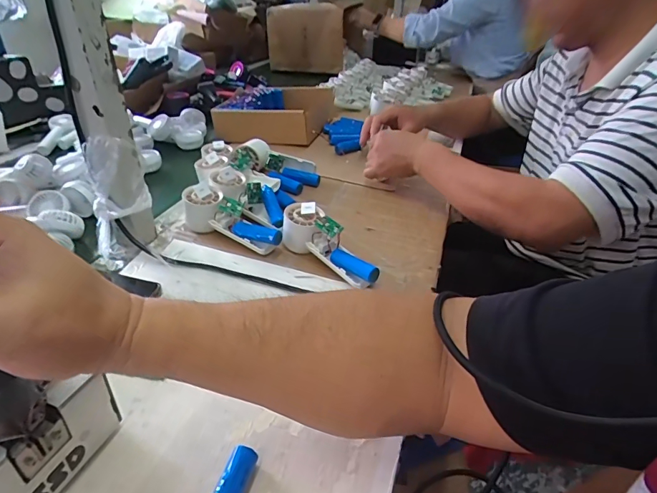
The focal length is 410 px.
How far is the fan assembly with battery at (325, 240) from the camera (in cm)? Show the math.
Opposite edges: (285, 207), (373, 285)
Physical span: about 15.8 cm
Apparent span = sqrt((373 - 285)^2 + (285 - 207)^2) = 118 px
Depth = focal length * physical span / apparent span = 410 * 15.8 / 118 = 54.9 cm
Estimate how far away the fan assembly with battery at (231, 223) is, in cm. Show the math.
Opposite edges: (182, 193), (276, 247)
Physical span: about 15.9 cm
Apparent span = sqrt((276 - 182)^2 + (247 - 193)^2) = 108 px
Depth = focal length * physical span / apparent span = 410 * 15.9 / 108 = 60.4 cm
